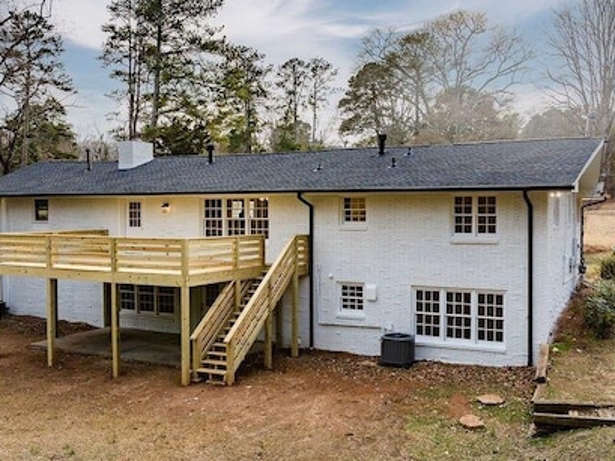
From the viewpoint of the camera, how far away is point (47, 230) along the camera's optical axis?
19452mm

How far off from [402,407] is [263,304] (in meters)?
4.29

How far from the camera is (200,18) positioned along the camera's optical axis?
3250cm

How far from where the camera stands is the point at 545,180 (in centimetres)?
1255

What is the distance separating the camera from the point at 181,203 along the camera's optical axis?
57.0 ft

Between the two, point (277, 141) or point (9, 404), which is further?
point (277, 141)

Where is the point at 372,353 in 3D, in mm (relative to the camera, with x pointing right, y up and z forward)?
(1622, -3109, 14899)

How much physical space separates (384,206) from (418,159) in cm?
213

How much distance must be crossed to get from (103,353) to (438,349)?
28.5 feet

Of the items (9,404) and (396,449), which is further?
(9,404)

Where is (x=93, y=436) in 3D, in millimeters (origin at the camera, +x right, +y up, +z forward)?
(-3754, -3617, 10262)

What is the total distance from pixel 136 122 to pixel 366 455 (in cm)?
2880

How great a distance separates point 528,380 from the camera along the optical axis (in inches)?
492

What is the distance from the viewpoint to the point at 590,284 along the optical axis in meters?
20.6

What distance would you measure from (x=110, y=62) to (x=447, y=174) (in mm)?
24460

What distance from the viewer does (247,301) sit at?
15.0 meters

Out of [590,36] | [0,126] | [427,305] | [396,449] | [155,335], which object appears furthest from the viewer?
[590,36]

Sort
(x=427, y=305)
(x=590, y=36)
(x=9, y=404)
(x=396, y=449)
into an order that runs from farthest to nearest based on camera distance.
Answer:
(x=590, y=36)
(x=427, y=305)
(x=9, y=404)
(x=396, y=449)

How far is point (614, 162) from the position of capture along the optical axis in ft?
146

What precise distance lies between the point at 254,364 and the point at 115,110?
25.2 meters

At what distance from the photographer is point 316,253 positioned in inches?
613

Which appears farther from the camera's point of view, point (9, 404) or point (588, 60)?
point (588, 60)

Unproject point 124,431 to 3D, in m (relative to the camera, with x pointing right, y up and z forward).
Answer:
(-3.28, -3.59, 10.44)
